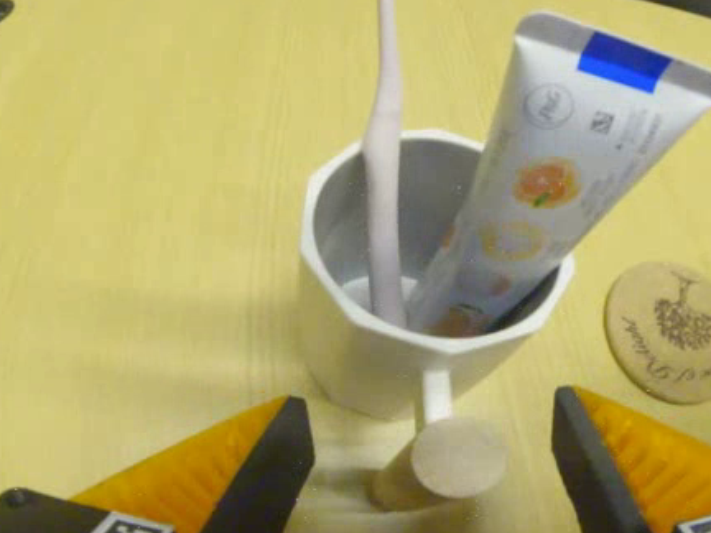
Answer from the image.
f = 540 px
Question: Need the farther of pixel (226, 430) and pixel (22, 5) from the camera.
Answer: Pixel (22, 5)

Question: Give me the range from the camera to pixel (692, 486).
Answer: 0.088 meters

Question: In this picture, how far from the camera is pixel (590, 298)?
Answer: 0.251 meters

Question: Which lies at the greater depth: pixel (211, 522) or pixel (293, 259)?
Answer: Pixel (293, 259)

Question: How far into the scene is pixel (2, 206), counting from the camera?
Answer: 0.239 meters

